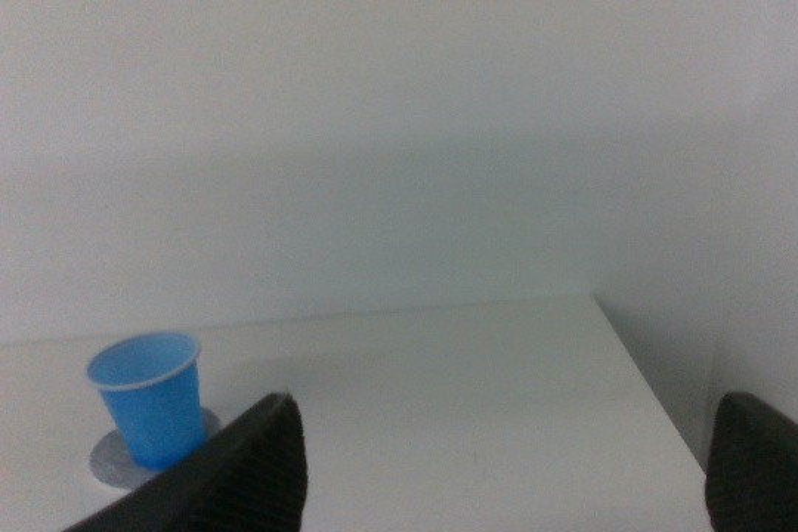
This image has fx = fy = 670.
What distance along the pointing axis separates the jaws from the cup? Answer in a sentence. Ignoring sideways offset, the cup is ahead of the fingertips along the tool axis by 26.8 cm.
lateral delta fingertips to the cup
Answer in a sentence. The sideways correction needed to align the end effector with the cup is 21.2 cm to the left.
